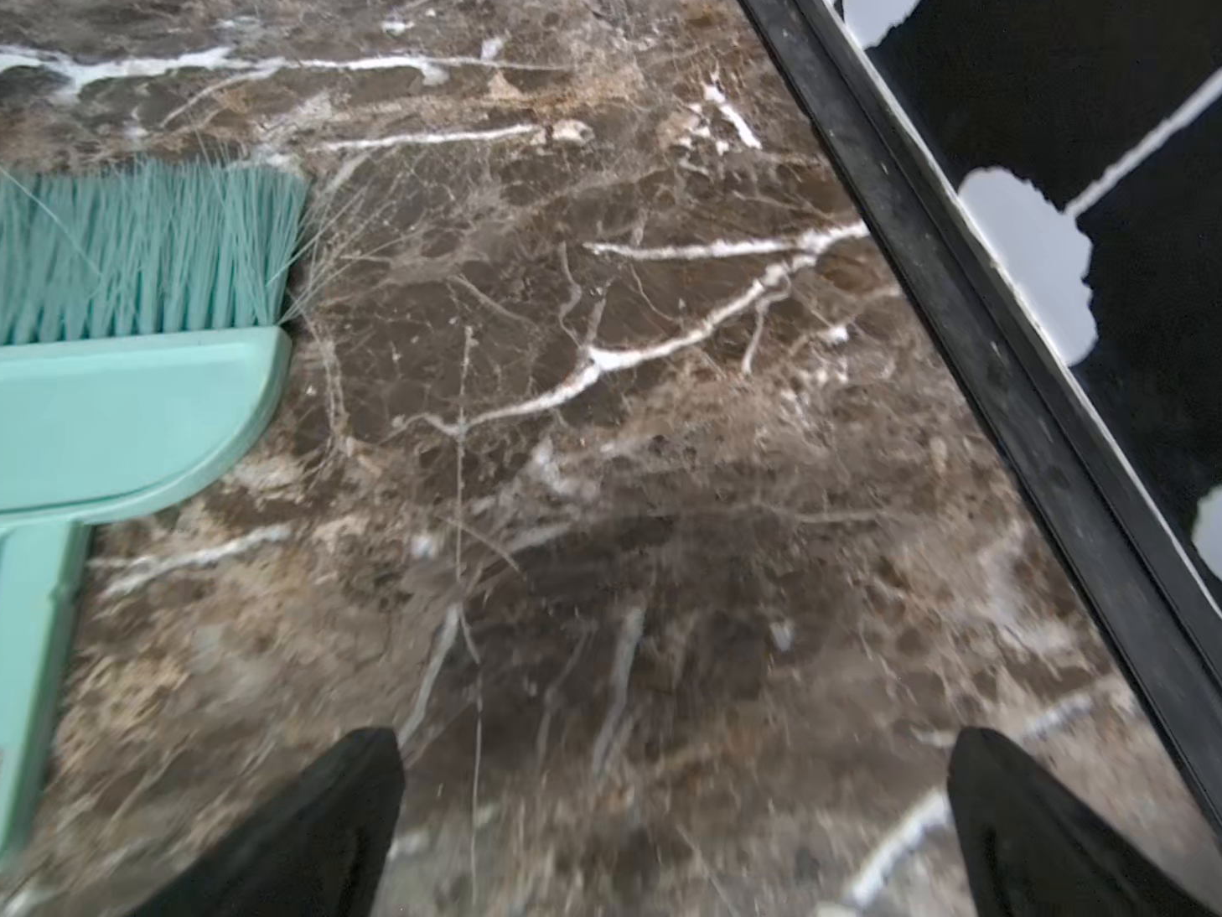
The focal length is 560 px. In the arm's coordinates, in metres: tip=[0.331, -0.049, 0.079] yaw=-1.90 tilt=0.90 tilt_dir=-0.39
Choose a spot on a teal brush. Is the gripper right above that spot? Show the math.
Teal brush: at (79, 345)
Going straight down, the gripper lands at: (650, 732)
Error right in the image ≈ -0.181 m
Error up in the image ≈ 0.100 m
Image right, in the arm's axes = (cos(yaw), sin(yaw)) = (cos(-1.90), sin(-1.90)) = (-0.323, -0.946)
Image up, in the arm's axes = (-sin(yaw), cos(yaw)) = (0.946, -0.323)
Move = error right × image right + error up × image up = -0.181 × (-0.323, -0.946) + 0.100 × (0.946, -0.323) = (0.153, 0.139) m
New position = tip + move = (0.331, -0.049) + (0.153, 0.139) = (0.484, 0.090) m
Distance to move = √(0.153² + 0.139²) = 0.207 m
Lined up (within 0.02 m)? 0.207 ≥ 0.02, so no
